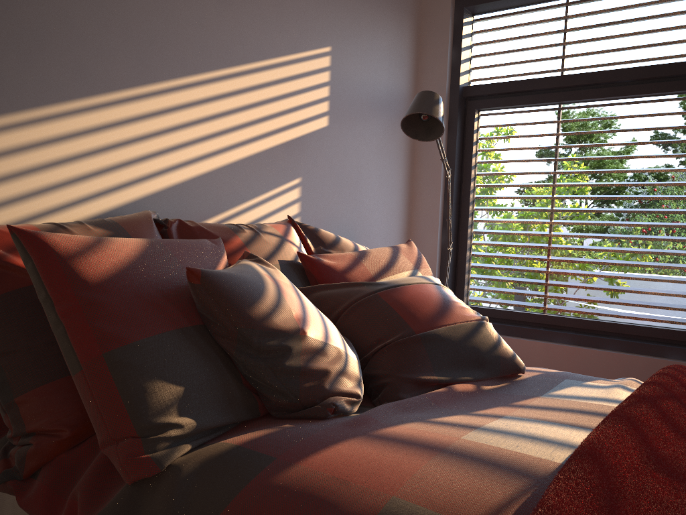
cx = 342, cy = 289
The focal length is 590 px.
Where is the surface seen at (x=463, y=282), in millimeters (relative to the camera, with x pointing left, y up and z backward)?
(-738, 46, -3641)

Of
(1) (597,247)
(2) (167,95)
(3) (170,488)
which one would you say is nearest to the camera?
(3) (170,488)

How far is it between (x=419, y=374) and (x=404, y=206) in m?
2.00

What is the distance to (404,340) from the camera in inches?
70.7

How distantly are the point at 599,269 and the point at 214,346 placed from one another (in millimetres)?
2459

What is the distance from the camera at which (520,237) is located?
3.46m

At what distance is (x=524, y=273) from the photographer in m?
3.46

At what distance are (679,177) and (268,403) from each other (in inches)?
99.7

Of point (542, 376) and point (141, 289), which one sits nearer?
point (141, 289)

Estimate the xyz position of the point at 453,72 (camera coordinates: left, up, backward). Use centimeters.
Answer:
(-65, 129, -351)

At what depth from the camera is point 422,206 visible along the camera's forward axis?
11.9 feet

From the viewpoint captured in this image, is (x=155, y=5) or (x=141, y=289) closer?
(x=141, y=289)

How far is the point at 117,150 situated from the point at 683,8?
109 inches

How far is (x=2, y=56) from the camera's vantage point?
1680 millimetres

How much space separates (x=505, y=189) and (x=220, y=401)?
2.58 metres

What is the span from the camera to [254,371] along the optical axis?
146 centimetres

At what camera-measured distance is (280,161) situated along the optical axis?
8.73 feet

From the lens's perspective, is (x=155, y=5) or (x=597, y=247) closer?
(x=155, y=5)

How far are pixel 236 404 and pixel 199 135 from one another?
124cm

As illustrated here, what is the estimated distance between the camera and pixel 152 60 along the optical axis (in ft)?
6.82

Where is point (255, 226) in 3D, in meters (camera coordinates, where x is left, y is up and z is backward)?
(0.33, 0.24, -2.23)

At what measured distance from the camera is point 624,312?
3165 millimetres

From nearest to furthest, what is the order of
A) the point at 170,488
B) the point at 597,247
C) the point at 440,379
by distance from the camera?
the point at 170,488, the point at 440,379, the point at 597,247
